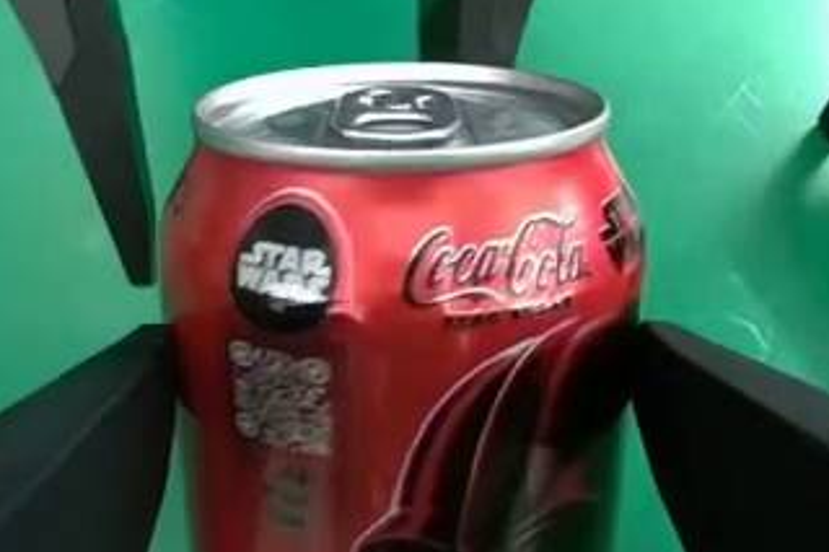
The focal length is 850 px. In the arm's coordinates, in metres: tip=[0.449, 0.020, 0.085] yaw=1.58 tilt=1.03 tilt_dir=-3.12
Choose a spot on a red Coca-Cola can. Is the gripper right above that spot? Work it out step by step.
Red Coca-Cola can: pixel (402, 361)
Spot straight below the gripper: (426, 368)
Gap right in the image ≈ -0.005 m
Gap up in the image ≈ -0.013 m
Image right, in the arm's axes = (cos(yaw), sin(yaw)) = (cos(1.58), sin(1.58)) = (-0.009, 1.000)
Image up, in the arm's axes = (-sin(yaw), cos(yaw)) = (-1.000, -0.009)
Move = gap right * image right + gap up * image up = -0.005 * (-0.009, 1.000) + (-0.013) * (-1.000, -0.009) = (0.013, -0.005) m
Target = tip + move = (0.449, 0.020) + (0.013, -0.005) = (0.462, 0.015) m
Length of the move = sqrt(0.013^2 + (-0.005)^2) = 0.014 m
Lined up (within 0.02 m)? 0.014 < 0.02, so yes
